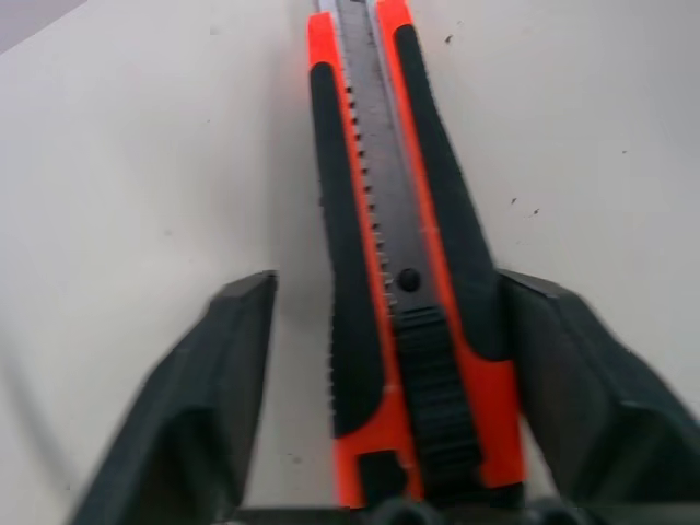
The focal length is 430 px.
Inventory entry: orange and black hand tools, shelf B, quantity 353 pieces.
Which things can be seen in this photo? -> Utility knife, two dark gripper fingers, pale surface
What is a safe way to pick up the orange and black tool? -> By its handle, with the blade retracted
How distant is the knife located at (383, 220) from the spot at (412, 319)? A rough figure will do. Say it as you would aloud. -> two centimetres
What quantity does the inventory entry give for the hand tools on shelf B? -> 353 pieces
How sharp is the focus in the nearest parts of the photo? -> The nearest parts, at the bottom edge, look soft and blurry.
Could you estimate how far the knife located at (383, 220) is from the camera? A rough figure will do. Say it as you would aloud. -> ten centimetres
